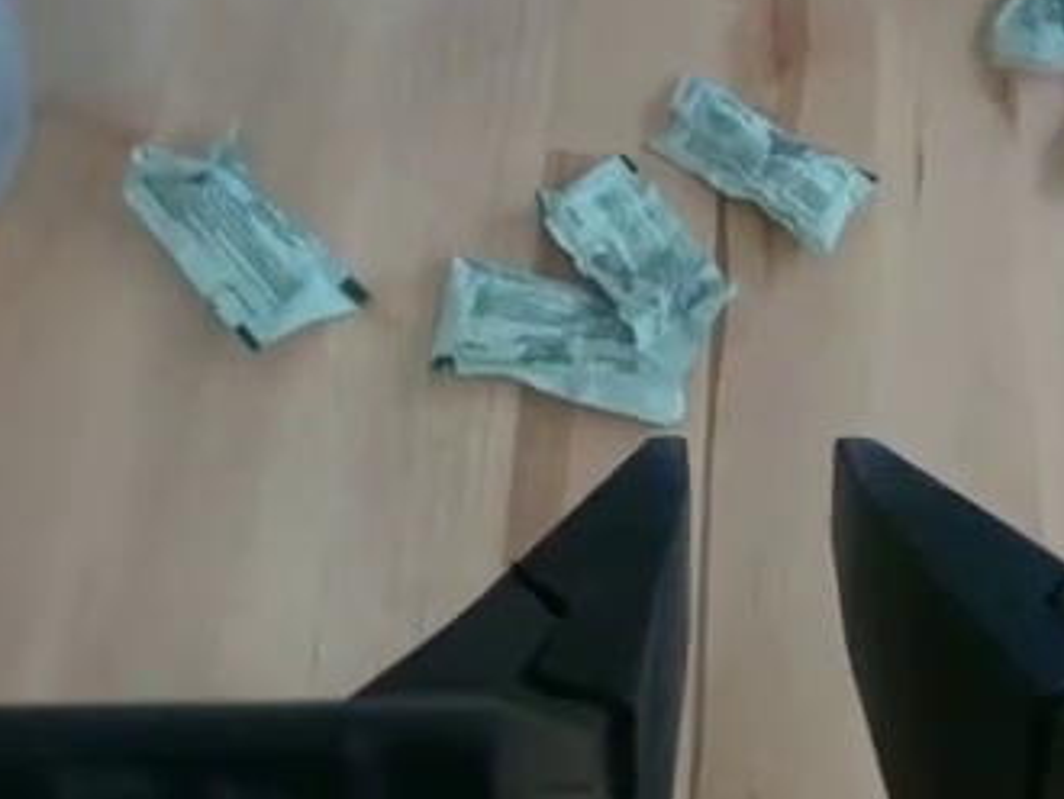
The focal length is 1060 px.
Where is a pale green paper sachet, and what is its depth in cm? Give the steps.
Location: (262, 272)
Edge pixels: (162, 149), (309, 324)
Apparent span = √((309 - 162)² + (324 - 149)²) = 229 px
Actual span ≈ 4.8 cm
Depth = focal length × actual span / apparent span = 1060 × 4.8 / 229 = 22.2 cm
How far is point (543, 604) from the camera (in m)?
0.070
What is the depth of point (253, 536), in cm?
21.2
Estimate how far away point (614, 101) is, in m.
0.265
